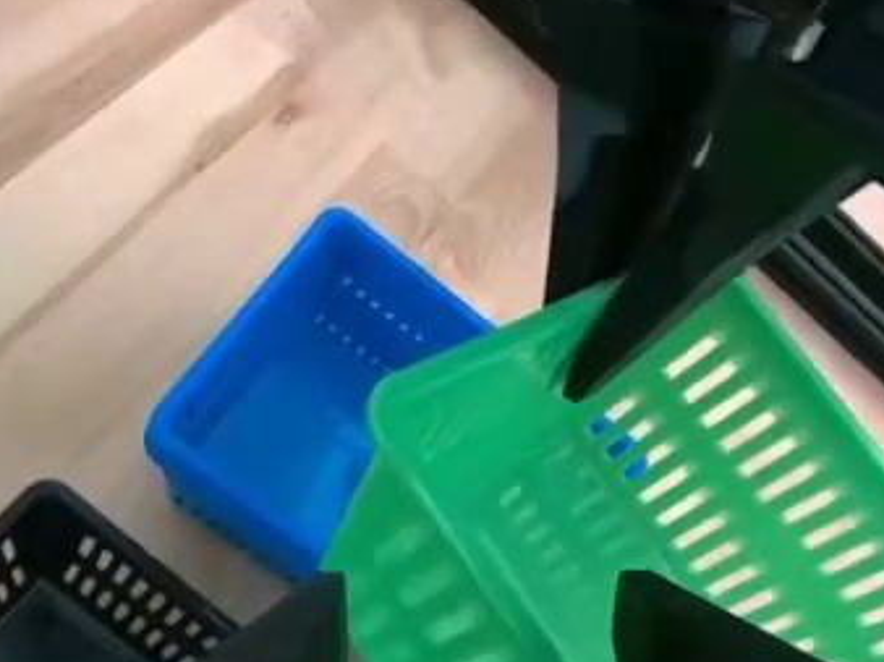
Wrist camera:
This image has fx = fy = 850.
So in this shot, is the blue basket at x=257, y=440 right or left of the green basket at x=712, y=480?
left
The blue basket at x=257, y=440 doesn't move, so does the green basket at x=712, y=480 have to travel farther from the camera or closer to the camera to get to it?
farther
